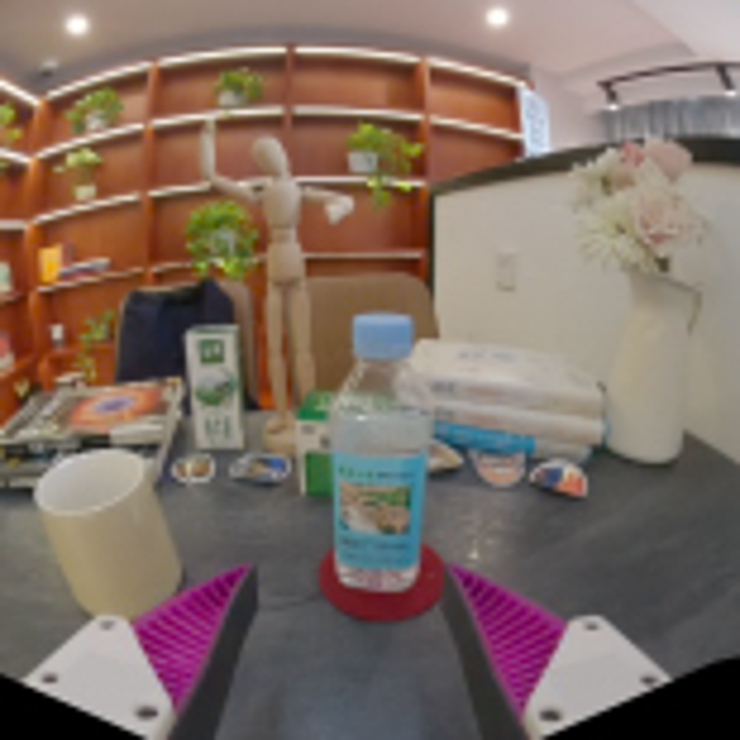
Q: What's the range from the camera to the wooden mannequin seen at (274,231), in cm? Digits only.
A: 37.9
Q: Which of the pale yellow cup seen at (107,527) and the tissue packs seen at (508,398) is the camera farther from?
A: tissue packs
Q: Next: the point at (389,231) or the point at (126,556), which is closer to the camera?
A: point at (126,556)
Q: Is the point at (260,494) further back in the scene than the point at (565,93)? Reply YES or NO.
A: NO
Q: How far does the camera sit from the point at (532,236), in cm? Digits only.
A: 81.8
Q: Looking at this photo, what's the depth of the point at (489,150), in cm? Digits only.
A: 233.8
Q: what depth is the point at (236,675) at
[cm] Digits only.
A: 17.0
